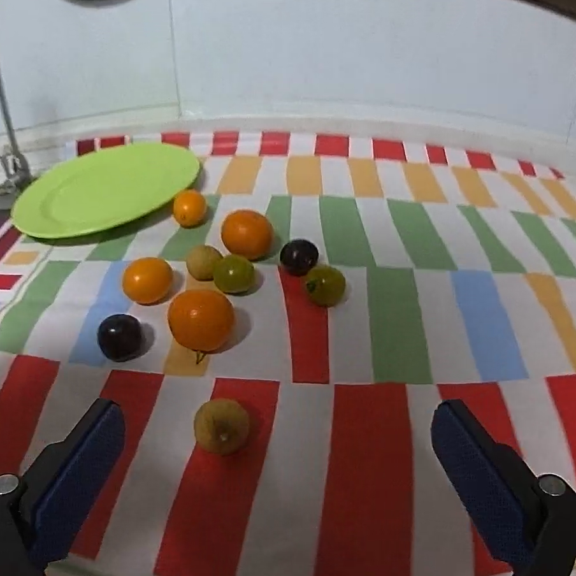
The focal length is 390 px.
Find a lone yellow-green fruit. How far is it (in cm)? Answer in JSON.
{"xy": [221, 426], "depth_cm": 17.6}
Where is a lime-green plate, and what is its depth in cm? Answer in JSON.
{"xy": [106, 190], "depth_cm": 40.5}
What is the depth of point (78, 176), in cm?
43.0
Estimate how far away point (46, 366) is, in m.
0.224
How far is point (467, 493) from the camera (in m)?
0.081
